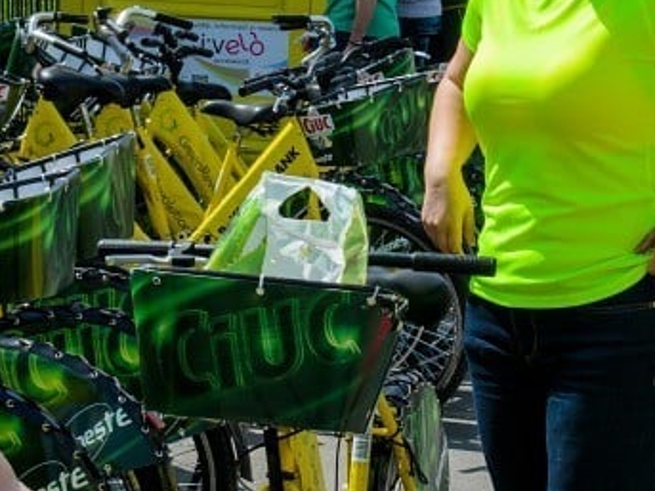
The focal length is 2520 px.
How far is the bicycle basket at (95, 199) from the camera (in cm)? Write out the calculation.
Edges: (83, 145), (122, 240)
Physical span ≈ 21.5 cm
Apparent span = √((122 - 83)² + (240 - 145)²) = 103 px
Depth = focal length · physical span / apparent span = 2520 · 21.5 / 103 = 526.0 cm
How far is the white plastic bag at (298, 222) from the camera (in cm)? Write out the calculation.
Edges: (211, 251), (369, 251)
Physical span ≈ 24.8 cm
Apparent span = 369 - 211 = 158 px
Depth = focal length · physical span / apparent span = 2520 · 24.8 / 158 = 395.5 cm
